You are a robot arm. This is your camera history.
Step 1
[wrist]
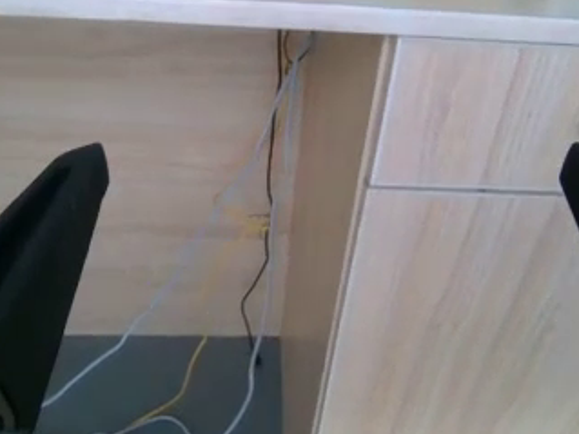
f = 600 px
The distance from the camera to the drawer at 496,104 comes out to 0.45 m.
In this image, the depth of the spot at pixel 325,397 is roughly 0.68 m.
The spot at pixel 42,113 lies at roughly 0.95 m from the camera.
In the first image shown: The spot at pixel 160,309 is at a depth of 1.29 m.
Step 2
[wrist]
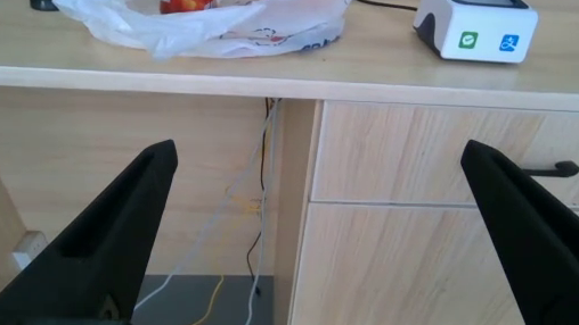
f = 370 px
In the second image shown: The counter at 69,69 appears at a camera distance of 0.35 m.
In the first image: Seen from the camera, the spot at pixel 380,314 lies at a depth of 0.60 m.
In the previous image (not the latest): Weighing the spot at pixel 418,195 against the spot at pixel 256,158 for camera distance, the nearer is the spot at pixel 418,195.
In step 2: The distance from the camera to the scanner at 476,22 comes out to 0.38 m.
